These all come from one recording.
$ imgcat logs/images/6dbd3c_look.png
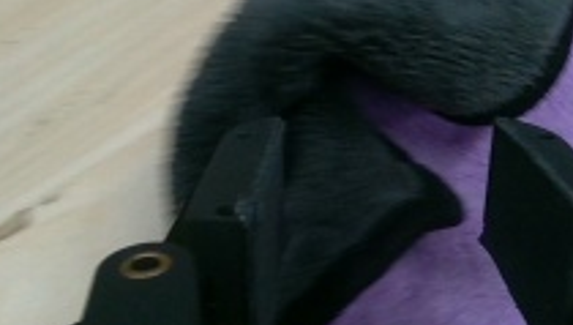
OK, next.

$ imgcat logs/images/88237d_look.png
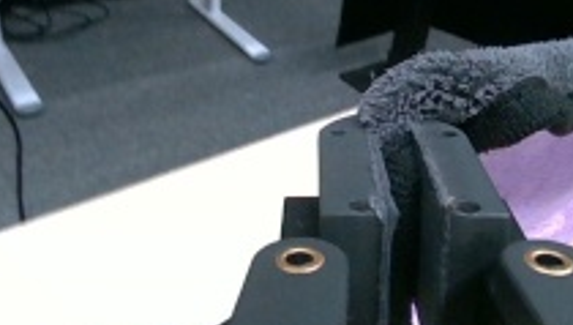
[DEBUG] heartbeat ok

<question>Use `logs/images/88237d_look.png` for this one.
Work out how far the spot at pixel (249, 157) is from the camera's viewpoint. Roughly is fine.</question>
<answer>Roughly 53 cm.</answer>
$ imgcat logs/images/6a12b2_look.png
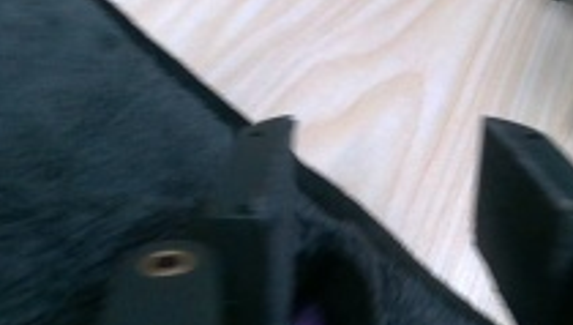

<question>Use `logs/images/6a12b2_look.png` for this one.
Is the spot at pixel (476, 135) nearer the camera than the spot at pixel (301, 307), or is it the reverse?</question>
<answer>The spot at pixel (301, 307) is nearer the lens.</answer>
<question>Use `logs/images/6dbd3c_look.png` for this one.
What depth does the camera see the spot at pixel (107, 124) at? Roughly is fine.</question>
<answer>Roughly 18 cm from the viewpoint.</answer>
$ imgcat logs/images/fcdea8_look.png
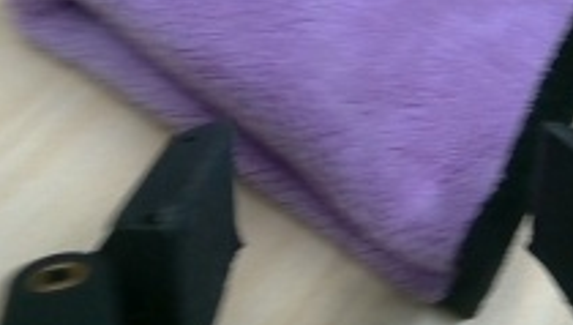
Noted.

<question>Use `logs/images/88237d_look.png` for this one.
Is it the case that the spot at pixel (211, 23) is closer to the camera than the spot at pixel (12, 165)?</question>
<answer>no</answer>
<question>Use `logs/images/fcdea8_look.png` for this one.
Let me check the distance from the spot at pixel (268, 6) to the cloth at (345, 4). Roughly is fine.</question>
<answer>2 cm or so.</answer>
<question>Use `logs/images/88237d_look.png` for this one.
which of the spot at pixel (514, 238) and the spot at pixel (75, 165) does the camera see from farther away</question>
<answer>I'd go with the spot at pixel (75, 165).</answer>
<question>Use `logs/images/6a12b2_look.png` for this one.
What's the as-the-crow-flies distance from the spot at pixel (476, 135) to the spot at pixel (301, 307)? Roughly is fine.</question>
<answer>Somewhere around 10 cm.</answer>
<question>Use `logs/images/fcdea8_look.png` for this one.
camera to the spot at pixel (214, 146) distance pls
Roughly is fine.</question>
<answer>9 cm from the camera.</answer>
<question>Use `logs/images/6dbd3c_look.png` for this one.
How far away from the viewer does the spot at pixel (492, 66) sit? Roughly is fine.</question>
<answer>Depth: 13 cm.</answer>
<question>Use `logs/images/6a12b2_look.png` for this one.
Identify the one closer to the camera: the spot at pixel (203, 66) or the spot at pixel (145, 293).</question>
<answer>The spot at pixel (145, 293) sits closer.</answer>
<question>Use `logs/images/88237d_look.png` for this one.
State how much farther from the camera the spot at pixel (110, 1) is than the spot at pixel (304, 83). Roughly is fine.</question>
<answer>Estimated 38 cm.</answer>
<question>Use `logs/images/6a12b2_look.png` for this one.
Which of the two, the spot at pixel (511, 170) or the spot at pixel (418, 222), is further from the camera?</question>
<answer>The spot at pixel (418, 222) is deeper.</answer>
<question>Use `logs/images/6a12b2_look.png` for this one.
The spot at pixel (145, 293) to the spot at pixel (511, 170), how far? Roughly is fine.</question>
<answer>Around 6 cm.</answer>
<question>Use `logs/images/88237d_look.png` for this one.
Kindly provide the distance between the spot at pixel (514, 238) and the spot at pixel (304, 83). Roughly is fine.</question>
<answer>Approximately 206 cm.</answer>
